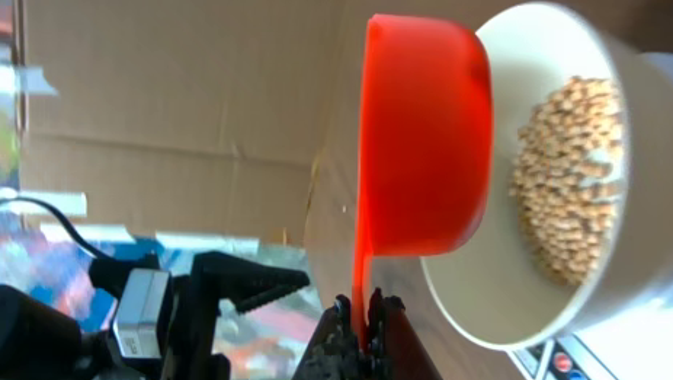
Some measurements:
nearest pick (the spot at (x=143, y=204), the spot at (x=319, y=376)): the spot at (x=319, y=376)
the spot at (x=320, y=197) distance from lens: 1.017 m
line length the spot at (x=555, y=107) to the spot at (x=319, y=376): 0.251 m
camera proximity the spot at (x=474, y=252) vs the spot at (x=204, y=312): the spot at (x=474, y=252)
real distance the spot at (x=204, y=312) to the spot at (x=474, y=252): 0.205 m
